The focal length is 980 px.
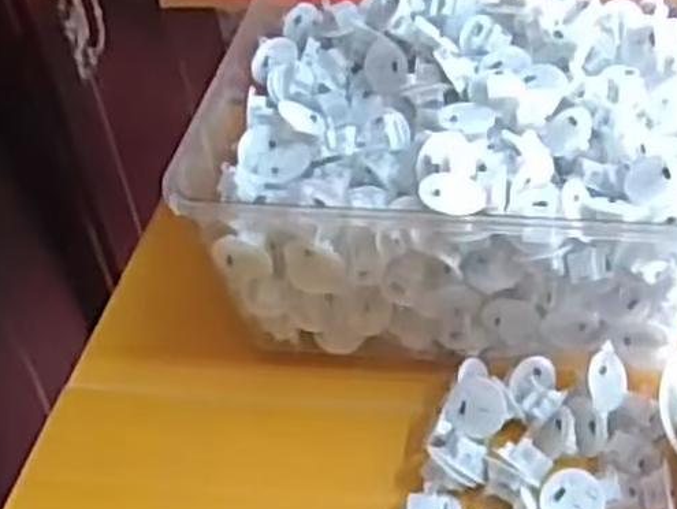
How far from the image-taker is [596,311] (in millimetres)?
543

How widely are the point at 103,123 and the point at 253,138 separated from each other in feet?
1.049

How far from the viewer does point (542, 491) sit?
50.3cm

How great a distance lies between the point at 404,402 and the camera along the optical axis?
579mm

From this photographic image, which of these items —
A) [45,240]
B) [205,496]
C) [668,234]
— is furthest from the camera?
[45,240]

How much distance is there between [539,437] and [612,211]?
0.129m

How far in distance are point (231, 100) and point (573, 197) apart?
0.711 feet

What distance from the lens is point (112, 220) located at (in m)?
0.897

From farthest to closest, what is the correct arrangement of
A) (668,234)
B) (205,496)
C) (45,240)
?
1. (45,240)
2. (205,496)
3. (668,234)

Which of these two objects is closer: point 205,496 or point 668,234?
point 668,234

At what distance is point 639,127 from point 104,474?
0.362m

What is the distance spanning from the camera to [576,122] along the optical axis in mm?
547

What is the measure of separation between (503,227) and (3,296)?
1.535ft

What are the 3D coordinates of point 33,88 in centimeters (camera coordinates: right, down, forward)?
(-23.0, -12.8, 78.0)

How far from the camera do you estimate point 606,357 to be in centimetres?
54.3

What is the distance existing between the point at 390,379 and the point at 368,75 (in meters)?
0.189

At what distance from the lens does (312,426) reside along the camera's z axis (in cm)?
57.8

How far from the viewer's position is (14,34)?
748 mm

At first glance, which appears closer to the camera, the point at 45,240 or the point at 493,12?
the point at 493,12

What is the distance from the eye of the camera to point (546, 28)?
58.3cm

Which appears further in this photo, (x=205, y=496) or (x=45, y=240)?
(x=45, y=240)

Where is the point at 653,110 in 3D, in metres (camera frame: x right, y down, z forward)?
(0.190, -0.087, 0.571)

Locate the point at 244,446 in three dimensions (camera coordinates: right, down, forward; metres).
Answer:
(-0.052, 0.110, 0.574)
